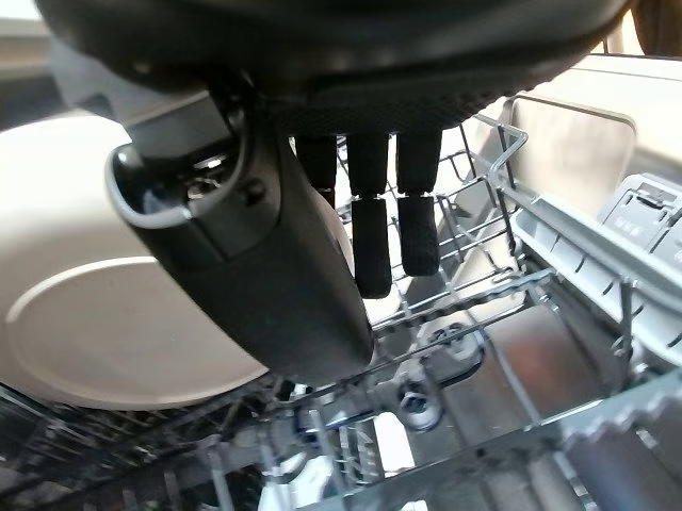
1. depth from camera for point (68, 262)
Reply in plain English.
About 15.6 centimeters.
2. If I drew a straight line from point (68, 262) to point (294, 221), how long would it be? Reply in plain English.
About 15.5 centimeters.
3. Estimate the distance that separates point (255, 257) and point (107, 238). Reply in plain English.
Close to 14.0 centimeters.
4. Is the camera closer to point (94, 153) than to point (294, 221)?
Nope
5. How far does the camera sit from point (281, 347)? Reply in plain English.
It's 7.6 centimeters away.
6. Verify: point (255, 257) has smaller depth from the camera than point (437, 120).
Yep
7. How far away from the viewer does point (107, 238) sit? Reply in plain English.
About 15.7 centimeters from the camera.
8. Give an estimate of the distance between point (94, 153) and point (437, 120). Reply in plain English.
About 16.3 centimeters apart.
